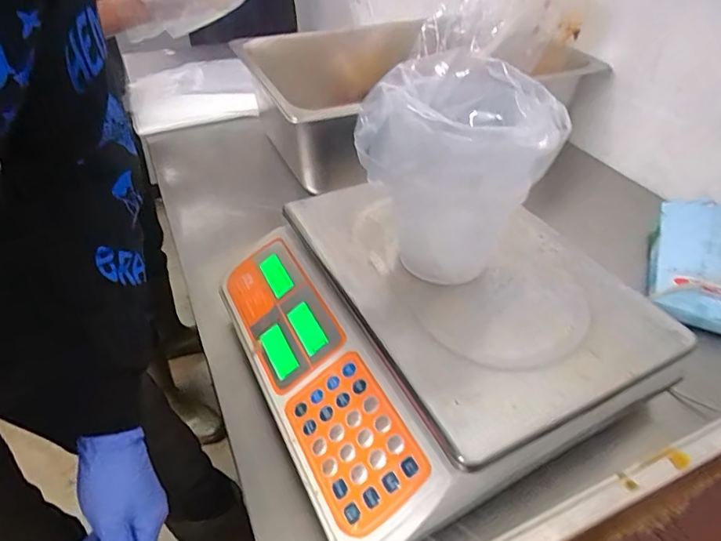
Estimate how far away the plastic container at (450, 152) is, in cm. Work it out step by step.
Edges: (532, 78), (408, 271)
Actual size ≈ 19.0 cm
Apparent size = sqrt((532 - 408)^2 + (271 - 78)^2) = 229 px
Focal length ≈ 480 px
Depth = focal length * actual size / apparent size = 480 * 19.0 / 229 = 39.8 cm
